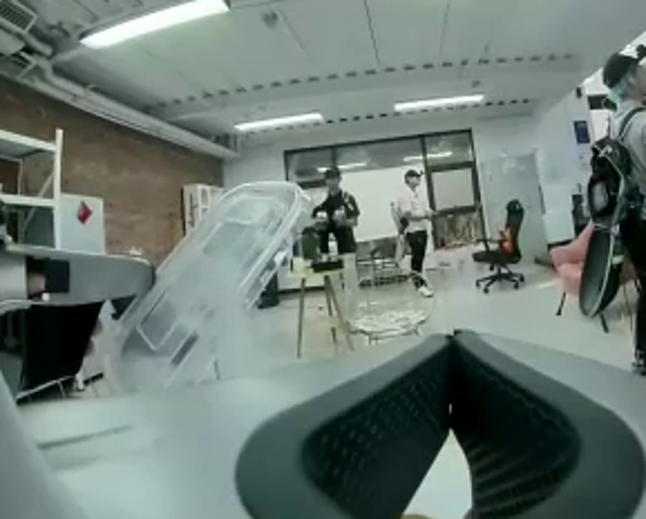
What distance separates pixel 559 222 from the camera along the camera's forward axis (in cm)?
422.6

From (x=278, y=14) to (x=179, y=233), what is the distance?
3474mm

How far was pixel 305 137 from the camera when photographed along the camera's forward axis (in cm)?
533.2

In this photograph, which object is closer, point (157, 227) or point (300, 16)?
point (300, 16)

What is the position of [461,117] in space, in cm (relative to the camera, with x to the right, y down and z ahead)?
(202.5, -214.0, 453.3)

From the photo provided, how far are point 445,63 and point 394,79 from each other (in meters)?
0.654

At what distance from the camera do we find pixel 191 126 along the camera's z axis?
16.872 feet

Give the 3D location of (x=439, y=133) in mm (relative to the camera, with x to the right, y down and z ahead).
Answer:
(1702, -1909, 4713)

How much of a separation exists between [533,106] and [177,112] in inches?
203.76

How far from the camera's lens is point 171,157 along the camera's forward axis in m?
4.968

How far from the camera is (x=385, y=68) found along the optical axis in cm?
348.3

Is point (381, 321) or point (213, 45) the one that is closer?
point (381, 321)

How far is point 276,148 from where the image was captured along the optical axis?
549.9 centimetres

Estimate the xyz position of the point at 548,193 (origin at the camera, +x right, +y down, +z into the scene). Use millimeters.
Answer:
(3325, -874, 4238)

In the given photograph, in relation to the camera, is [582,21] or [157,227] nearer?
[582,21]

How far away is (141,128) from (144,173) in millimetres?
588

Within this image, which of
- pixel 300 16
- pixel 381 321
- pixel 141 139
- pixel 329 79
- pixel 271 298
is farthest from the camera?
pixel 271 298

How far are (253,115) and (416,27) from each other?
2.904m

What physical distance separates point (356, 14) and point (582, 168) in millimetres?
4137

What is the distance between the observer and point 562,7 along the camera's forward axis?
1.971 m

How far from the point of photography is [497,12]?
7.264 ft

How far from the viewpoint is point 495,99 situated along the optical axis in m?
4.121

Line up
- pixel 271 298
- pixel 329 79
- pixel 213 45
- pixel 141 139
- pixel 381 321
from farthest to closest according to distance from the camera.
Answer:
pixel 271 298 → pixel 141 139 → pixel 329 79 → pixel 213 45 → pixel 381 321
